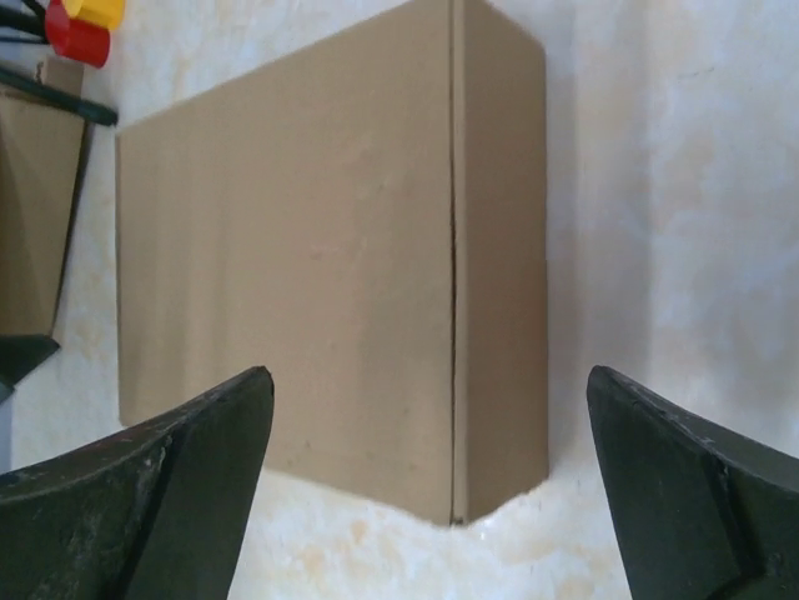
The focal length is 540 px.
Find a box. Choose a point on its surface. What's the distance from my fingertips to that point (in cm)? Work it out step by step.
Where the fingertips would meet: at (430, 378), depth ~ 14.9 cm
Box: at (332, 193), depth ~ 21.7 cm
Ahead = object depth - fingertip depth = 21.7 - 14.9 = 6.8 cm
Right of the fingertips ~ -4.1 cm
Down from the fingertips ~ -6.5 cm
Total distance = sqrt(ahead**2 + right**2 + down**2) = sqrt(6.8**2 + (-4.1)**2 + (-6.5)**2) = 10.3 cm
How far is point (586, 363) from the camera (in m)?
0.217
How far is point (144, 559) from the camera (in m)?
0.083
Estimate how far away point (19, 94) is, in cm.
45.7
